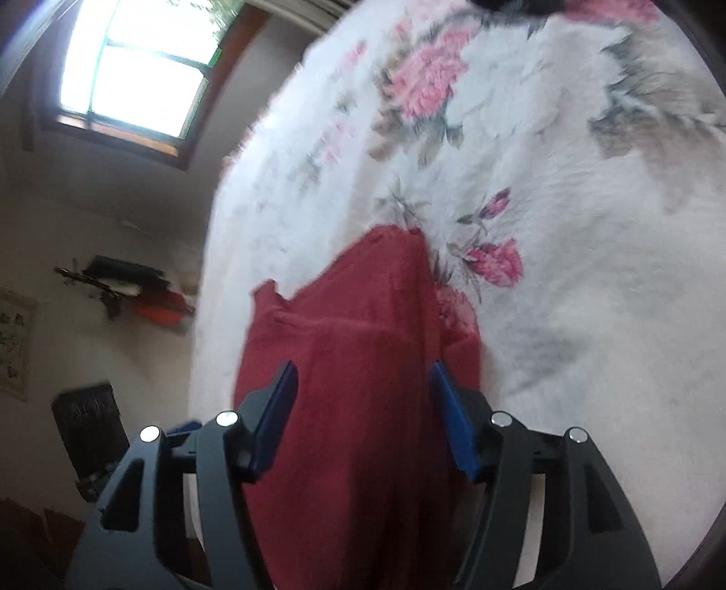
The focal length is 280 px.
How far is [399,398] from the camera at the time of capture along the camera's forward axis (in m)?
0.117

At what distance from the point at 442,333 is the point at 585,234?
0.084 m

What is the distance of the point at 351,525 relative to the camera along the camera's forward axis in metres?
0.093

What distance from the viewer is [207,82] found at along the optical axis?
3.471ft

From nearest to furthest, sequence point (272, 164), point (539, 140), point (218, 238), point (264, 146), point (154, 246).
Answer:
point (539, 140) → point (272, 164) → point (264, 146) → point (218, 238) → point (154, 246)

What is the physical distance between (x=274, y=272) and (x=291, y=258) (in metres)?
0.060

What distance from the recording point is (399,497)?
0.102 meters

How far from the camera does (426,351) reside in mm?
131

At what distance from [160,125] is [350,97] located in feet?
6.447

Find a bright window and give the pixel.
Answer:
(132, 77)

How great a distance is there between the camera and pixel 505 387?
0.345 ft

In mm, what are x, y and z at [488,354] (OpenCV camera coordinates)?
(56, 25, 116)

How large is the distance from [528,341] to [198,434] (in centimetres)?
12.5

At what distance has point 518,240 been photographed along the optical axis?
11.4cm

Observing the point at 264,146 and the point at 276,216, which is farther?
the point at 264,146

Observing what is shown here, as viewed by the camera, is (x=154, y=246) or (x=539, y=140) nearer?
(x=539, y=140)

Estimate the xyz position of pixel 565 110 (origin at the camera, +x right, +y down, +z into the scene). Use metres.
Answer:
(0.106, -0.100, 0.093)

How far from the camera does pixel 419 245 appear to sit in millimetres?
161
